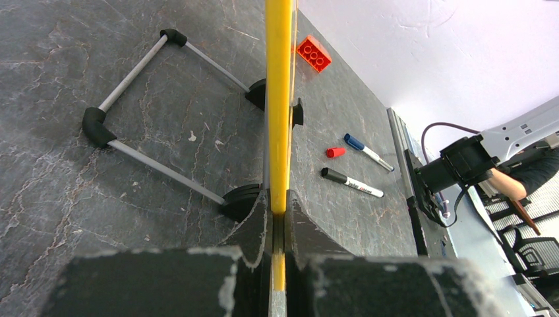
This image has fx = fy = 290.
Input: Which object has the greater depth, point (291, 166) or point (283, 51)?
Output: Point (291, 166)
Input: what is the distance from camera to point (500, 145) minus the distance to point (106, 148)
Answer in mm.
Output: ~328mm
Input: Work out how far point (530, 302) is from the camera's viewpoint. Answer in mm.
Output: ~760mm
Input: How much distance lies between point (283, 51) and point (106, 148), point to point, in mm?
Output: ~150mm
Input: hey which is further back, point (423, 233) or point (339, 172)
Output: Point (423, 233)
